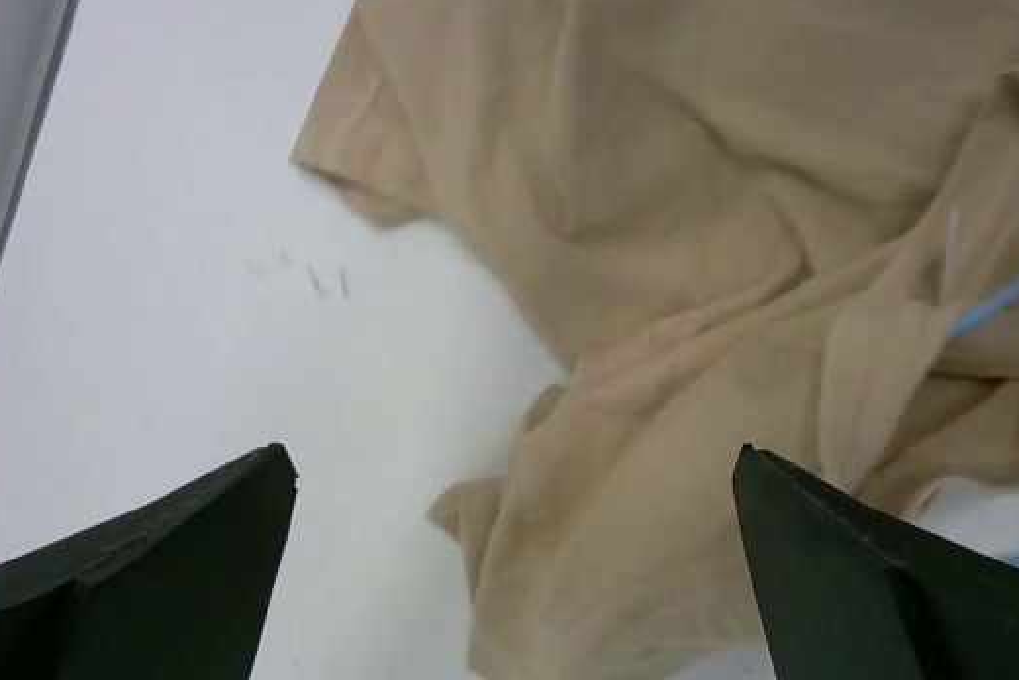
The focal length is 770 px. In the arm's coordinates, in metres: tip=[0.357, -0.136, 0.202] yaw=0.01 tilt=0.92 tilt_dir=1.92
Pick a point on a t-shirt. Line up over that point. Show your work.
T-shirt: at (733, 194)
Going straight down, the gripper lands at: (671, 413)
Gap right in the image ≈ 0.013 m
Gap up in the image ≈ 0.084 m
Image right, in the arm's axes = (cos(yaw), sin(yaw)) = (cos(0.01), sin(0.01)) = (1.000, 0.010)
Image up, in the arm's axes = (-sin(yaw), cos(yaw)) = (-0.010, 1.000)
Move = gap right × image right + gap up × image up = 0.013 × (1.000, 0.010) + 0.084 × (-0.010, 1.000) = (0.012, 0.084) m
New position = tip + move = (0.357, -0.136) + (0.012, 0.084) = (0.369, -0.052) m
Length of the move = √(0.012² + 0.084²) = 0.085 m
Already lined up (within 0.02 m)? 0.085 ≥ 0.02, so no
